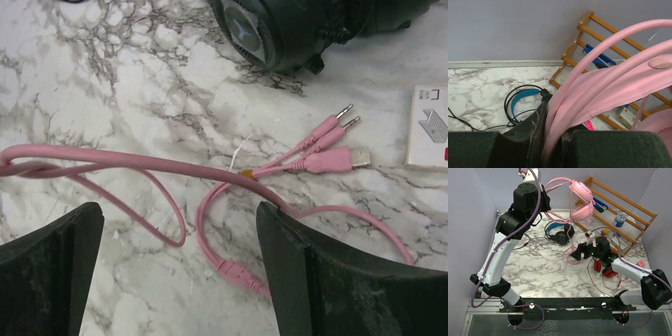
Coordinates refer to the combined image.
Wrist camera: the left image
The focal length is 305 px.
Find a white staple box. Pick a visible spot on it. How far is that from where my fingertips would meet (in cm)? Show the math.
Where the fingertips would meet: pixel (177, 208), depth ≈ 14.9 cm
White staple box: pixel (443, 126), depth ≈ 18.5 cm
Forward = object depth - fingertip depth = 18.5 - 14.9 = 3.6 cm
Right of the fingertips ≈ 16.3 cm
Down from the fingertips ≈ -4.6 cm
Distance = √(forward² + right² + down²) = √(3.6² + 16.3² + (-4.6)²) = 17.3 cm
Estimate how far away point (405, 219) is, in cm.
19.6
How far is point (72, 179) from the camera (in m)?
0.332
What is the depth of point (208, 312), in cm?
23.7
